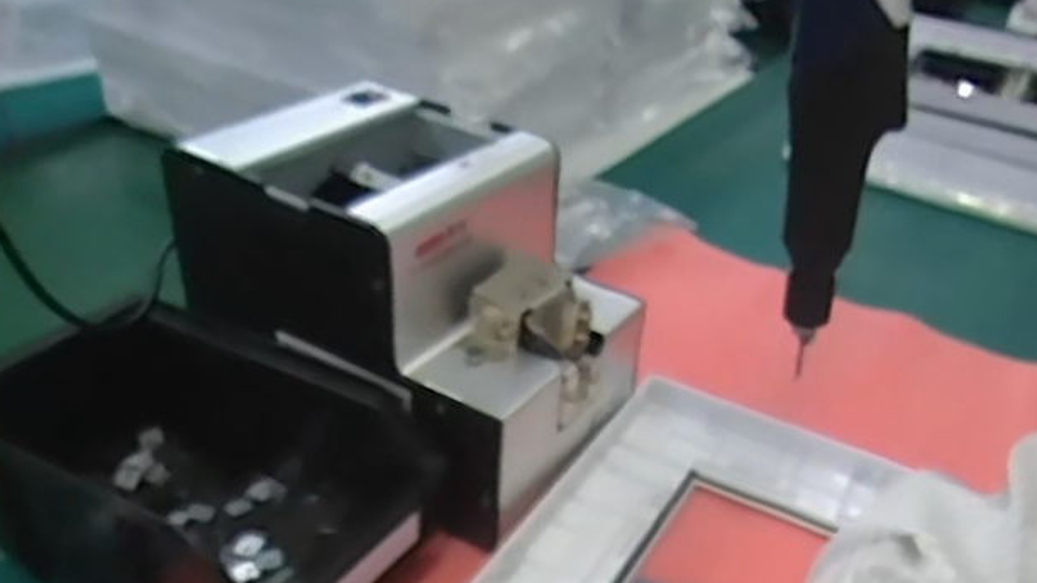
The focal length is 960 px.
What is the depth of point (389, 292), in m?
0.381
